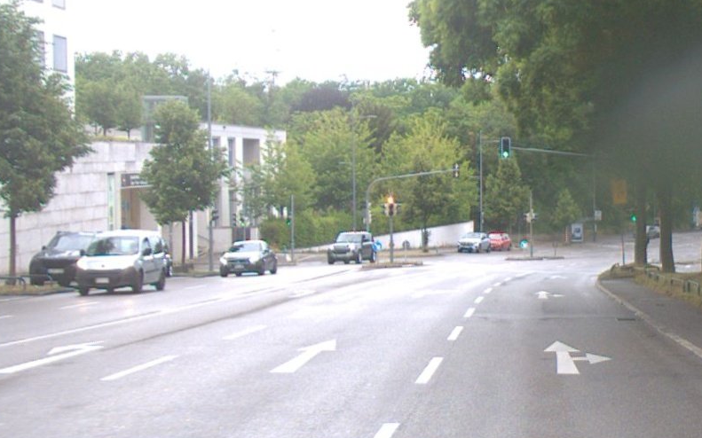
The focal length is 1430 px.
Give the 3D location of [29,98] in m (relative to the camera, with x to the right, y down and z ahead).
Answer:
(-9.31, -3.36, 43.84)

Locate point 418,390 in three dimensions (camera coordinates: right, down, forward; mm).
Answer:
(685, 1665, 14630)

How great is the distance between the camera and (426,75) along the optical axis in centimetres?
3021

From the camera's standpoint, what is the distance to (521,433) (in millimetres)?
11419

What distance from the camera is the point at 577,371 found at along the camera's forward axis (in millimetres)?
16820

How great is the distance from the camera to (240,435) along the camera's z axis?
454 inches

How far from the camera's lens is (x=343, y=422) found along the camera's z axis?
12.2 metres

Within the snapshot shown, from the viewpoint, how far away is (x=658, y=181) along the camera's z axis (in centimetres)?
5035

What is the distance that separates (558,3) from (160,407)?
9655 mm

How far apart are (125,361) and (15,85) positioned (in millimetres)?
25491

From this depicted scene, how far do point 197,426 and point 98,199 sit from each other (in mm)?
63640

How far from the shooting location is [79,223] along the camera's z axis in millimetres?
71209

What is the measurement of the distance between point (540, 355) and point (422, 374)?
335 centimetres

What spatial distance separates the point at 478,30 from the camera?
919 inches

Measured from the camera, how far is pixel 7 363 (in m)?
19.4

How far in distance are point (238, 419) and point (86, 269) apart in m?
36.2

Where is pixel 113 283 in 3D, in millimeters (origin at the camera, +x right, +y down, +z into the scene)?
(-6769, 1772, 42805)
